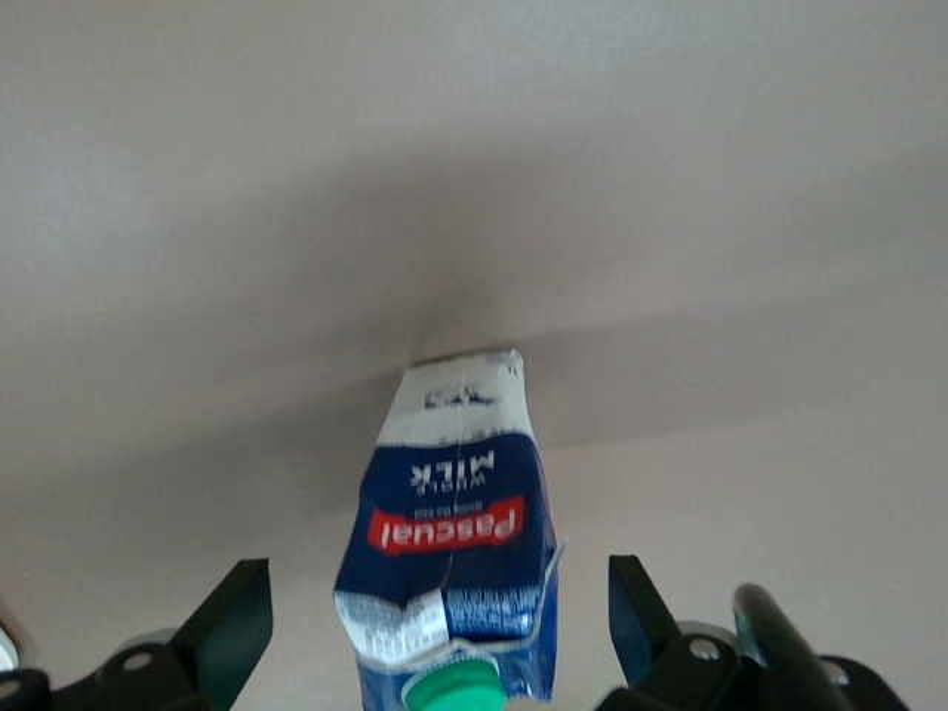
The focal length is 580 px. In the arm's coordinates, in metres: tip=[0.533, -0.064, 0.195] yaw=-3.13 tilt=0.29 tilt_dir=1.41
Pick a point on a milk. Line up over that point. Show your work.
Milk: pixel (452, 517)
Spot straight below the gripper: (473, 326)
Gap right in the picture: about 0.000 m
Gap up in the picture: about -0.013 m
Picture right, in the arm's axes = (cos(yaw), sin(yaw)) = (cos(-3.13), sin(-3.13)) = (-1.000, -0.012)
Picture up, in the arm's axes = (-sin(yaw), cos(yaw)) = (0.012, -1.000)
Move = gap right * picture right + gap up * picture up = 0.000 * (-1.000, -0.012) + (-0.013) * (0.012, -1.000) = (0.000, 0.013) m
Target = tip + move = (0.533, -0.064) + (0.000, 0.013) = (0.533, -0.051) m
Distance to move = sqrt(0.000^2 + 0.013^2) = 0.013 m
Lined up to begin with (within 0.02 m)? 0.013 < 0.02, so yes
